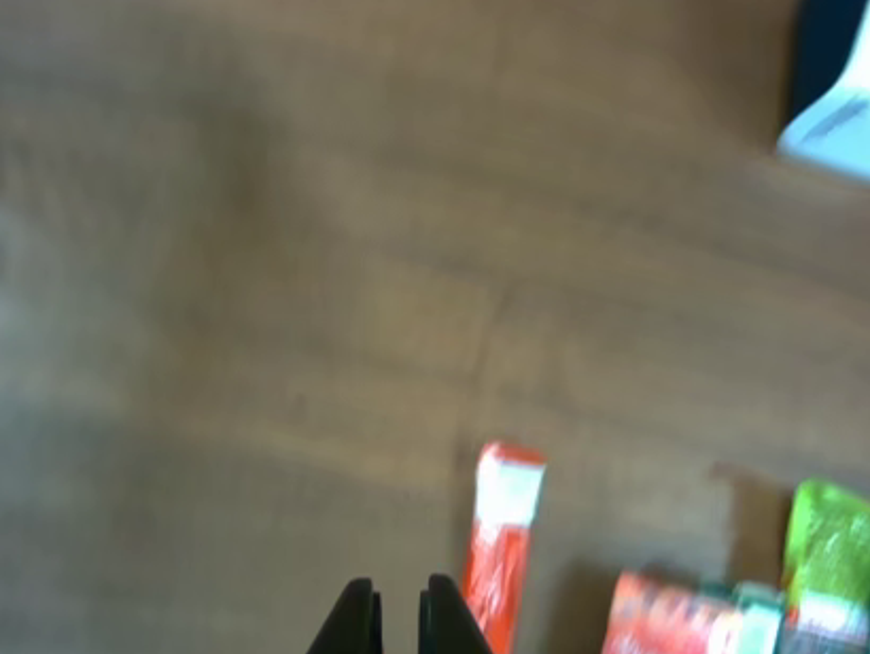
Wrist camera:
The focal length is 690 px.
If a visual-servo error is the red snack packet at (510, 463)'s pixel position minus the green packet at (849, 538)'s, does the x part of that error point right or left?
left
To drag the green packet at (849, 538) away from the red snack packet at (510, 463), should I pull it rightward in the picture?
yes
